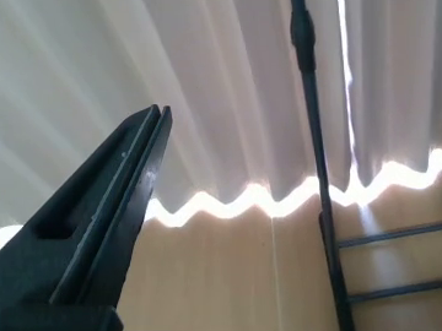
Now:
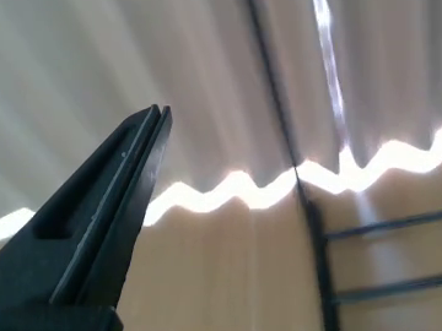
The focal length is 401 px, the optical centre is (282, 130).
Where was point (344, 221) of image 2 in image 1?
[352, 230]
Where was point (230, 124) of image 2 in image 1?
[260, 151]
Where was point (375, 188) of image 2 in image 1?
[380, 200]
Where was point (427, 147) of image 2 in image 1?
[424, 170]
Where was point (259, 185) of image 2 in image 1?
[276, 198]
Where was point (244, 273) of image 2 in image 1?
[268, 275]
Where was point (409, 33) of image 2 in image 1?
[420, 84]
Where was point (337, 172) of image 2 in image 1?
[345, 188]
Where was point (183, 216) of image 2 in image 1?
[208, 221]
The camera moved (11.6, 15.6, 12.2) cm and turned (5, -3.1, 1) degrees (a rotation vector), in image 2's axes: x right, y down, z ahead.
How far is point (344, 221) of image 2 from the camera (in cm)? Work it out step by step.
Same point in image 1: (352, 230)
Lens distortion: small
Corrected for the turn = (352, 230) rotated by (-5, 3.1, -1) degrees = (379, 268)
Disparity in y = 268 - 221 = 47 px
Pixels from centre = 268 - 130 = 138 px
Depth = (focal length * move down - pixels from centre * move ahead) / disparity = (401 * 15.6 - 138 * 12.2) / 47 = (6255.6 - 1683.6) / 47 = 4572 / 47 = 97.3 cm
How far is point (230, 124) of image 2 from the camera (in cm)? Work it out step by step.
Same point in image 1: (260, 151)
Lens distortion: small
Corrected for the turn = (260, 151) rotated by (-5, 3.1, -1) degrees = (282, 186)
Disparity in y = 186 - 124 = 62 px
Pixels from centre = 186 - 130 = 56 px
Depth = (focal length * move down - pixels from centre * move ahead) / disparity = (401 * 15.6 - 56 * 12.2) / 62 = (6255.6 - 683.2) / 62 = 5572.4 / 62 = 89.9 cm
